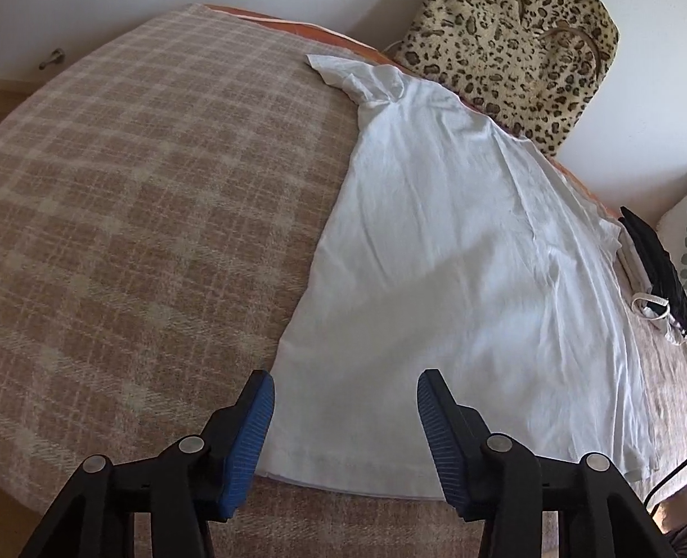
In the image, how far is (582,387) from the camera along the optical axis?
0.23 m

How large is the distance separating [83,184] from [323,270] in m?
0.16

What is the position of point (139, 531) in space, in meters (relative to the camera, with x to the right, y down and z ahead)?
(-0.082, 0.100, 0.092)

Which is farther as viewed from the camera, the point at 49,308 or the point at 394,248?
the point at 394,248

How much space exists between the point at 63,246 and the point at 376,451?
0.631 feet

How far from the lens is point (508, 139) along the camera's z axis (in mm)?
467

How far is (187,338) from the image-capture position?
0.476 feet

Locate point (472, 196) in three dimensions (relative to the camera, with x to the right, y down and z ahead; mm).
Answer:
(119, -77, 300)

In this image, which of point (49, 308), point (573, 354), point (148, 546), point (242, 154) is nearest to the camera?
point (148, 546)

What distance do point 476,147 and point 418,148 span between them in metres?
0.11

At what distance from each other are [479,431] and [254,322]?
0.379 feet

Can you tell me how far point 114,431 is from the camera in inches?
4.32

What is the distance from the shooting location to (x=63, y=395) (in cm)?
10.7

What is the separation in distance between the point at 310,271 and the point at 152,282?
0.275ft

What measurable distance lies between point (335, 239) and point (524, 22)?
570 mm

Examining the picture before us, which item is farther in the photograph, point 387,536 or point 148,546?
point 387,536

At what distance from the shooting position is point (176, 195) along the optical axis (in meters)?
0.18

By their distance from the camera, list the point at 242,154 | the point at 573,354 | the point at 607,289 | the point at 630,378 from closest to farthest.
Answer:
the point at 242,154
the point at 573,354
the point at 630,378
the point at 607,289

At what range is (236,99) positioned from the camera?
0.852 ft

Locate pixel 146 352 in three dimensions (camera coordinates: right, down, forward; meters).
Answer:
(-0.088, 0.032, 0.134)

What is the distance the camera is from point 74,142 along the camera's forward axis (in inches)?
6.92

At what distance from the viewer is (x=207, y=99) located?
24.7 cm
